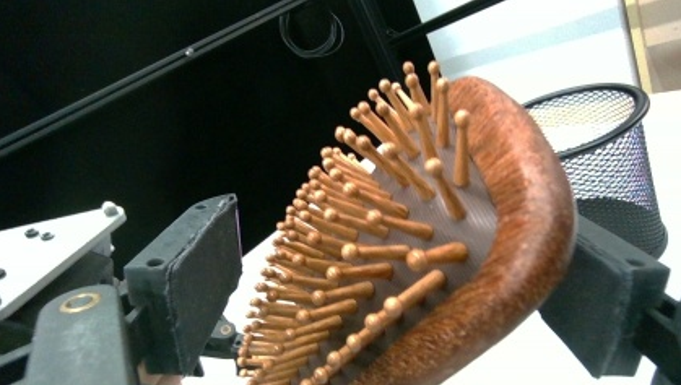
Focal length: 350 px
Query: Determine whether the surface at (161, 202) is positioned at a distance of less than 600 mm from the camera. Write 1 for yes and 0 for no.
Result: 0
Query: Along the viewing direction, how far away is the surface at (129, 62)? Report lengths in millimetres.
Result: around 1107 mm
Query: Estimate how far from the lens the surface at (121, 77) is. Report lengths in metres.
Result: around 1.098 m
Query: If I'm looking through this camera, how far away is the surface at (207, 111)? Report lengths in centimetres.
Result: around 126.3 cm
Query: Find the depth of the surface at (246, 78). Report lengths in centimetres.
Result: around 133.0 cm
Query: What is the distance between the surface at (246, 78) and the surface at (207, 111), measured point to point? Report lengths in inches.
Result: around 7.7 in
